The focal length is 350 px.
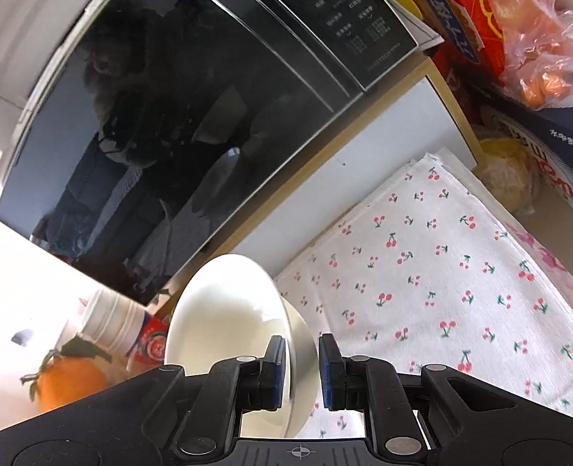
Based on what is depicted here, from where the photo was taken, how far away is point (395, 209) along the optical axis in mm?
378

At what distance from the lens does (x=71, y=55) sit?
9.70 inches

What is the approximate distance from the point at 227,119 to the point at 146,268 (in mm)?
200

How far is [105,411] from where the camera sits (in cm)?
5.9

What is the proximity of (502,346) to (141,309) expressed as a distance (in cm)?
45.1

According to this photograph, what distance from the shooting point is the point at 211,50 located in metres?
0.283

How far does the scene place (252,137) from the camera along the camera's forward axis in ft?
1.100

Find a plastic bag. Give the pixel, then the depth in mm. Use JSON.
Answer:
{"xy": [554, 33], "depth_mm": 306}

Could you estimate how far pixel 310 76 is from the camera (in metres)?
0.303

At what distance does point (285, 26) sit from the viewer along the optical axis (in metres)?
0.269

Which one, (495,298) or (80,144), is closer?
(495,298)

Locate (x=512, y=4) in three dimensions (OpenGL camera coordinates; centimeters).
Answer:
(30.0, 32.2, -32.7)

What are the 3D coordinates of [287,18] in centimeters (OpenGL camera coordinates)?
(-0.1, 18.8, -26.5)

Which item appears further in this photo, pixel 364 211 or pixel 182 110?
pixel 364 211

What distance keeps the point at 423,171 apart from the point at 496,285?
16.5 centimetres

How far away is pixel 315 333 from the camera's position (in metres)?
0.367

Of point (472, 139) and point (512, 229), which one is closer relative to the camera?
point (512, 229)

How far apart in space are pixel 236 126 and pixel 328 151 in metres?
0.123
